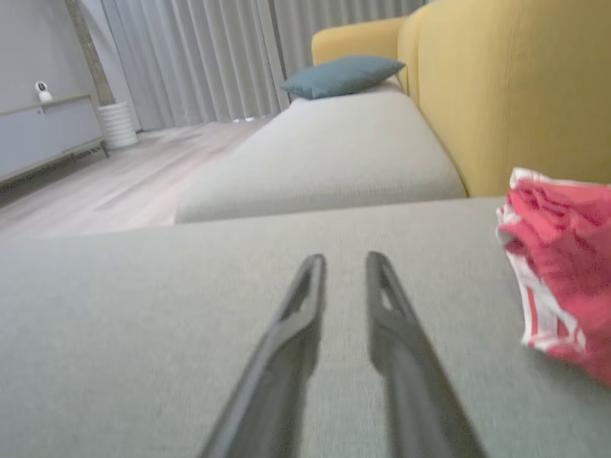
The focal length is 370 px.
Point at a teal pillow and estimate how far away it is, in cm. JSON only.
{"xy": [338, 78], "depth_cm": 166.2}
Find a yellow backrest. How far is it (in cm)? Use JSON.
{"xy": [567, 59], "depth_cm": 47.8}
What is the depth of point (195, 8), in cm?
342.7
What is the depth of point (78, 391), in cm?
25.0
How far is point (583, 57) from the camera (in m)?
0.474
